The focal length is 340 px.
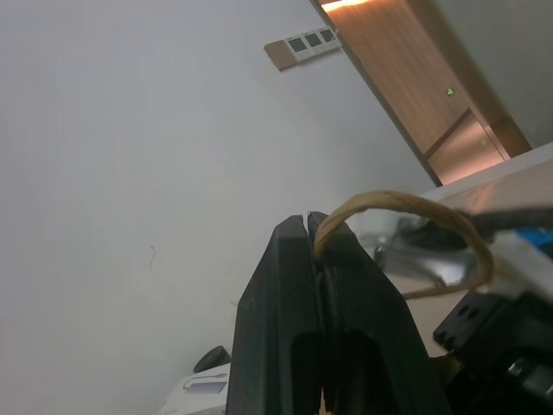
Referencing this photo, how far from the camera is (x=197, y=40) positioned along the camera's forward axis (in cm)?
89.8

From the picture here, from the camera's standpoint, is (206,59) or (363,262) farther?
(206,59)

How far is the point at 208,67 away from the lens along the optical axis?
0.893 metres

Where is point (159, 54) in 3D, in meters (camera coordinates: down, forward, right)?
(-0.380, 0.840, -0.293)

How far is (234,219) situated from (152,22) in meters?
0.540

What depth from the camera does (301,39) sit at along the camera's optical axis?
3.494ft

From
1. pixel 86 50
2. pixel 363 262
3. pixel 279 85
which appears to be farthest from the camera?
pixel 279 85

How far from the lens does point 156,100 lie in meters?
0.811

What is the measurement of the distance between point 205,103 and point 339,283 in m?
0.863

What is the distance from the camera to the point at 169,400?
554mm

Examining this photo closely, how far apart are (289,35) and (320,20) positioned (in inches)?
7.70

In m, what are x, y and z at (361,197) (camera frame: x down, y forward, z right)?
(-0.002, 0.071, 0.017)

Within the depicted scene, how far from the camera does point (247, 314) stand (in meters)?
0.065

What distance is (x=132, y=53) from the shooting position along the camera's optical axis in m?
0.815

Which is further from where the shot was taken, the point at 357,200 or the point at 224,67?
the point at 224,67

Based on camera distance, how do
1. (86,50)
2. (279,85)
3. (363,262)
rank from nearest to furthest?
(363,262)
(86,50)
(279,85)

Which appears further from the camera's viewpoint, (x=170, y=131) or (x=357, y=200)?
(x=170, y=131)

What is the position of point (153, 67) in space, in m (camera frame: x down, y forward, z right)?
(-0.342, 0.827, -0.303)

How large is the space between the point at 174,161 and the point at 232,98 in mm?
246

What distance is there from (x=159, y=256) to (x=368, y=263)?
0.699 metres

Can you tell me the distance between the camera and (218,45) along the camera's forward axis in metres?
0.928

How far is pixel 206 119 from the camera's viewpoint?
84.9 centimetres
